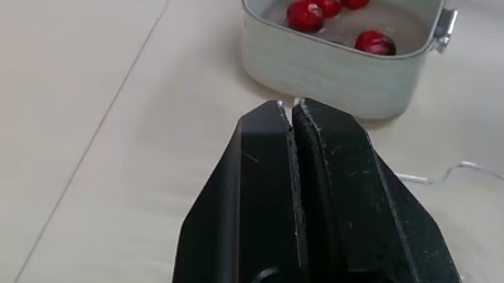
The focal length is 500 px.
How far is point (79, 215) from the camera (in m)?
0.31
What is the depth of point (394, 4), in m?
0.46
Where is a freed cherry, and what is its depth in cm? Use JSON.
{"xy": [305, 14], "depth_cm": 40.9}
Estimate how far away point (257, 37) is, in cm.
37.3
